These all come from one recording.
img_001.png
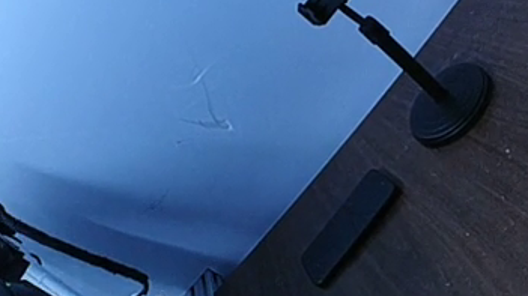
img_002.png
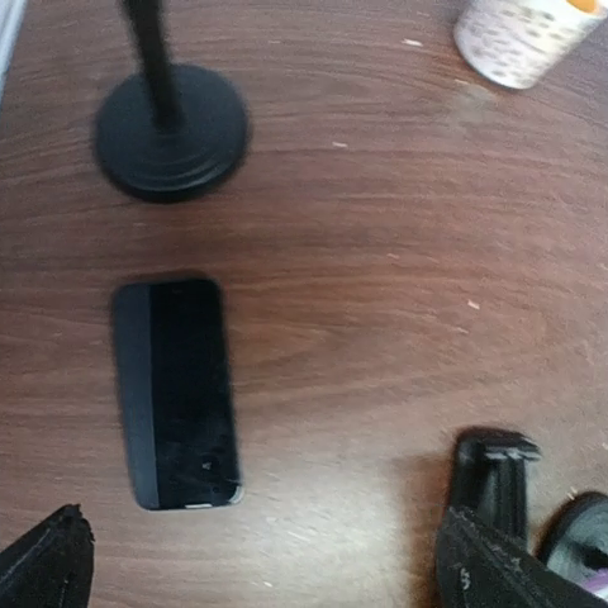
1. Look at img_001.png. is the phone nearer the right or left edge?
right
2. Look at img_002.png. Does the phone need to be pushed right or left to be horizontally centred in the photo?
right
